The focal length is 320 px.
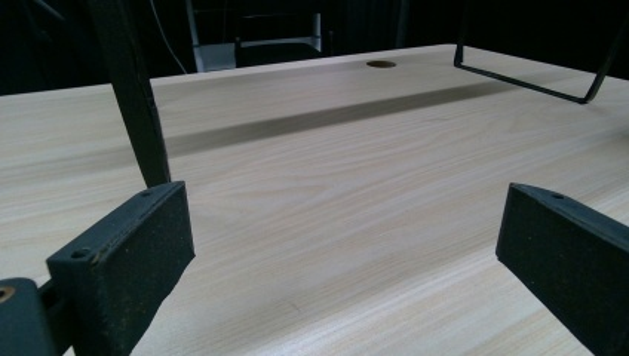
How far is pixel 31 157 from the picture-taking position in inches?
10.67

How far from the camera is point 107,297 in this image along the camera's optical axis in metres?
0.06

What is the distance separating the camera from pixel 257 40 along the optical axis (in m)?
1.93

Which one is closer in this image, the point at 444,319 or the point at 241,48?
the point at 444,319

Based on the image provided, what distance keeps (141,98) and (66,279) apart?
0.13 metres

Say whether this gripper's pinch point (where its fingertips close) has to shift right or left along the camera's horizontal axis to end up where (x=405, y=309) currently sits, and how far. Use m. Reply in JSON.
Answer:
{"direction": "right", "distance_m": 0.033}

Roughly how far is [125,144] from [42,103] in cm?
19.1

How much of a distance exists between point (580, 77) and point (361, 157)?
417 mm

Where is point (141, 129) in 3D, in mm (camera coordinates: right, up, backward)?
(-97, 27, -180)

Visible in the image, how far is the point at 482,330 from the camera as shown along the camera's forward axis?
140 mm

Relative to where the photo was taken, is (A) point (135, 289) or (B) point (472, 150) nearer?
(A) point (135, 289)

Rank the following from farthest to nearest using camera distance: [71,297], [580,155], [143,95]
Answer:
1. [580,155]
2. [143,95]
3. [71,297]

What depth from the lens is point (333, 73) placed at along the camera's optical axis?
1.604 ft

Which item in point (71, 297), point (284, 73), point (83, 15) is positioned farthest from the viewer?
point (83, 15)

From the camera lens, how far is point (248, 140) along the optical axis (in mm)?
296

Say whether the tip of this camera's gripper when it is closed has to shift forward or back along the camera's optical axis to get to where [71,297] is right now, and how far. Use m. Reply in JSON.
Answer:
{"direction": "back", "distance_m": 0.052}

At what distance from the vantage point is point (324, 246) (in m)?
0.18

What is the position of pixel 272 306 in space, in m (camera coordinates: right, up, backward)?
(-0.020, -0.060, -0.151)

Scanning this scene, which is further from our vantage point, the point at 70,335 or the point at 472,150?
the point at 472,150

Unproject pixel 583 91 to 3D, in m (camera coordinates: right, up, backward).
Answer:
(0.350, 0.113, -0.414)

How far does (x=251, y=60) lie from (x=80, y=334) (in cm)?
148.3

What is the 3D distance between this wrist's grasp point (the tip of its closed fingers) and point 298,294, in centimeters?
6.7

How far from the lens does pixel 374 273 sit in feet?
0.55

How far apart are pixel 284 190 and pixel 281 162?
4.0 centimetres

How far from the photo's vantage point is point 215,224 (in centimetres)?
19.9

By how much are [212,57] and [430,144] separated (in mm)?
1842

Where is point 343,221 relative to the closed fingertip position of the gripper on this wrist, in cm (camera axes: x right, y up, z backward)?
(0.9, -1.9, -8.7)
